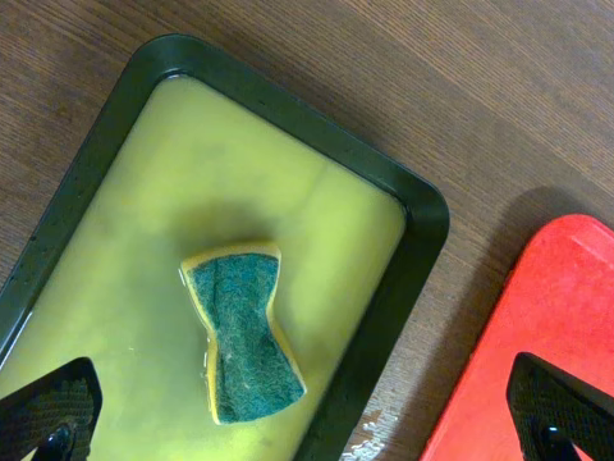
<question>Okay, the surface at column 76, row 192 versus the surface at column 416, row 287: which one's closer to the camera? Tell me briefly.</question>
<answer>Going with the surface at column 76, row 192.</answer>
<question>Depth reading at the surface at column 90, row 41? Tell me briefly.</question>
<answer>Approximately 224 millimetres.</answer>
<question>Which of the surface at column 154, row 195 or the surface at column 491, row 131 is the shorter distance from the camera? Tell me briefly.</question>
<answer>That would be the surface at column 154, row 195.</answer>
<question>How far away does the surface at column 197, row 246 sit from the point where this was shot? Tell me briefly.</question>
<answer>The depth is 240 millimetres.</answer>
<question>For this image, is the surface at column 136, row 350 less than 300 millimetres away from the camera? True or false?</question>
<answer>true</answer>
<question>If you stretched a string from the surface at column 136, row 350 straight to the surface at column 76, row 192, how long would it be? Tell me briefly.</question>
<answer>About 92 millimetres apart.</answer>
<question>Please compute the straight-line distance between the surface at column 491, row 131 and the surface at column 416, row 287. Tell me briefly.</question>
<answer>They're about 126 millimetres apart.</answer>
